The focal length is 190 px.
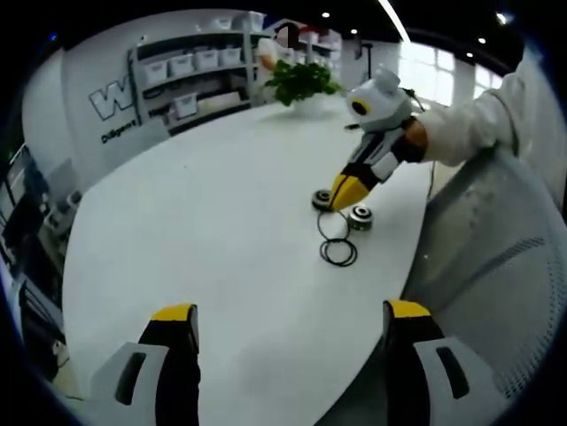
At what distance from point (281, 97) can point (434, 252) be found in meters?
0.861

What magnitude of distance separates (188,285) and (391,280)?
258mm

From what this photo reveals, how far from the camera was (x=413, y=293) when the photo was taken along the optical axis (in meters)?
0.194

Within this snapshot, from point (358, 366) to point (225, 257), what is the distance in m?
0.210

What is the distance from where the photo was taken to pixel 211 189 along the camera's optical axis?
0.376 m

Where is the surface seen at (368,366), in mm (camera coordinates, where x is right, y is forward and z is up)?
(81, 132, -150)

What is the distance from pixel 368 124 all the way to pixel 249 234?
0.230 m

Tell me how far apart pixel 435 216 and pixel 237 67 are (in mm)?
2534

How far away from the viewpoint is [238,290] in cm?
20.5

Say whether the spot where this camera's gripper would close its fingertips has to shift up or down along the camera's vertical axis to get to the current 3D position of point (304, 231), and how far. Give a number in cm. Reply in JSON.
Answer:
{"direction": "up", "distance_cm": 3.9}

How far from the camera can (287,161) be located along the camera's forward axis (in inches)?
17.70

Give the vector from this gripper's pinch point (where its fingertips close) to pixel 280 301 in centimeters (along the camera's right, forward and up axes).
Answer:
(-1.1, 7.9, -3.4)

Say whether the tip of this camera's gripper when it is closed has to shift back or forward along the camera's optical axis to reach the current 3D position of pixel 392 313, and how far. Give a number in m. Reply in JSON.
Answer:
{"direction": "back", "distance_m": 0.031}

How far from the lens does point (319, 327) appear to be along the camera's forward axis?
168 millimetres

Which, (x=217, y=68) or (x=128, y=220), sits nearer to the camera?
(x=128, y=220)

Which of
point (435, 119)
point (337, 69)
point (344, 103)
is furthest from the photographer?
point (337, 69)

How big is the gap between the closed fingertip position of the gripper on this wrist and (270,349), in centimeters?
8.3

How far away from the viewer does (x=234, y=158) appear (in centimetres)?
49.1

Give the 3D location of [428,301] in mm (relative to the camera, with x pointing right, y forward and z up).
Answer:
(177, 171, -105)

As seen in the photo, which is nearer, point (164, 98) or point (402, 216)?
point (402, 216)

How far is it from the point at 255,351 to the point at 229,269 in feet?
0.363

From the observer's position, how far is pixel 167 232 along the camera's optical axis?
0.930 feet

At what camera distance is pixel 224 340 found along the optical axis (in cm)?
15.9

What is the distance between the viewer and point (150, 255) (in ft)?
0.809

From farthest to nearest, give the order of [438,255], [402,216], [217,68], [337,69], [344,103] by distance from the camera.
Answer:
[337,69] → [217,68] → [344,103] → [402,216] → [438,255]

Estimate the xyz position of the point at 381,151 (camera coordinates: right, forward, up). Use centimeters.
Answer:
(11.1, 19.3, 7.8)
